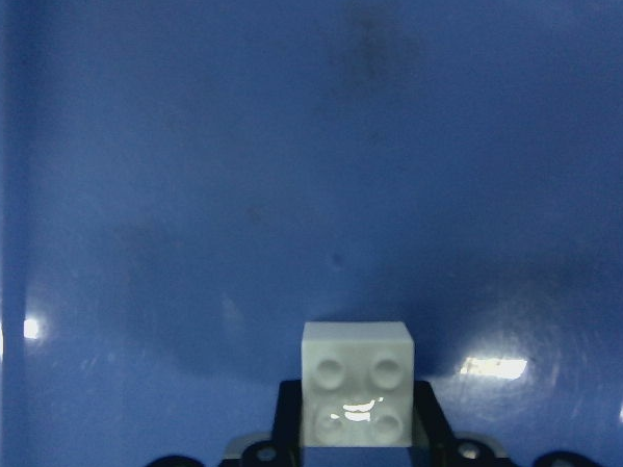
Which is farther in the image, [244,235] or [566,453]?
[244,235]

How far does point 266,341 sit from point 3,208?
0.300 ft

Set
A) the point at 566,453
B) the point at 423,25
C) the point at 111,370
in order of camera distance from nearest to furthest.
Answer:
the point at 566,453, the point at 423,25, the point at 111,370

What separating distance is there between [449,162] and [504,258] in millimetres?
35

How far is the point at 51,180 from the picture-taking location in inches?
5.99

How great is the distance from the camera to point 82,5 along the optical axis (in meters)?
0.14

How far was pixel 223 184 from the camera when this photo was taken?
0.491ft

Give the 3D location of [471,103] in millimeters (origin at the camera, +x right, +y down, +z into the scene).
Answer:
(48, -39, 143)

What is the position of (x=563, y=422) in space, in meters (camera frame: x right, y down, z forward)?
(0.083, 0.062, 0.156)

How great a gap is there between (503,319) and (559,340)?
0.02 meters

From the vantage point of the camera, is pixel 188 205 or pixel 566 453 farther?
pixel 188 205

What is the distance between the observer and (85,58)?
146 mm

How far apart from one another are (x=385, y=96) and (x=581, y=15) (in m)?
0.06

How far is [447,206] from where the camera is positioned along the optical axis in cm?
14.7

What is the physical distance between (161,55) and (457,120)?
0.297 feet

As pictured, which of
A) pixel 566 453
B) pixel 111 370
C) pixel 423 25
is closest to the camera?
pixel 566 453

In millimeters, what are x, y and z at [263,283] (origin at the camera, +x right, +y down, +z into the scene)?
(-15, 16, 154)

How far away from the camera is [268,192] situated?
150 millimetres

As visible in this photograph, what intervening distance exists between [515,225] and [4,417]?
0.583ft

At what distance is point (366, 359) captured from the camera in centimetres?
13.6

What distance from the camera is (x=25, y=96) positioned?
5.82 inches

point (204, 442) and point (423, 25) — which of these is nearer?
point (423, 25)

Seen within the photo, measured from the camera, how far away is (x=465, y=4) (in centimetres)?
13.8
